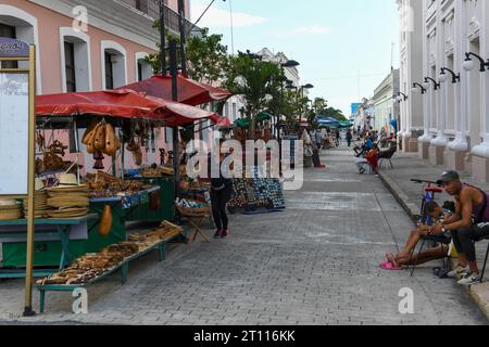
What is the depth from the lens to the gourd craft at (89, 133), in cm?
781.6
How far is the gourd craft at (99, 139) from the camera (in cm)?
768.8
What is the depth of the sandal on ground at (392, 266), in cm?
753.9
